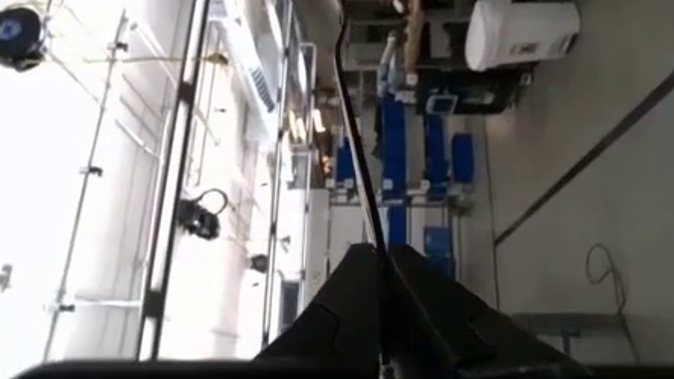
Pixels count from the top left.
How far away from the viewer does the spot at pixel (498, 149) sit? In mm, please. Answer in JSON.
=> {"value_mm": 4531}
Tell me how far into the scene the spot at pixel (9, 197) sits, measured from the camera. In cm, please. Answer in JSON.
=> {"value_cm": 262.1}
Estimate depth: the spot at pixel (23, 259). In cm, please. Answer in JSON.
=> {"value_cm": 271.4}
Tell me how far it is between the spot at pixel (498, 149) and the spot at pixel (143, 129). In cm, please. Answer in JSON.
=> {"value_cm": 309.8}
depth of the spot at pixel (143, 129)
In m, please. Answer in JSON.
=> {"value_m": 3.893}
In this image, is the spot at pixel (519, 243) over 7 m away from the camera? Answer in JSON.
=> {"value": false}
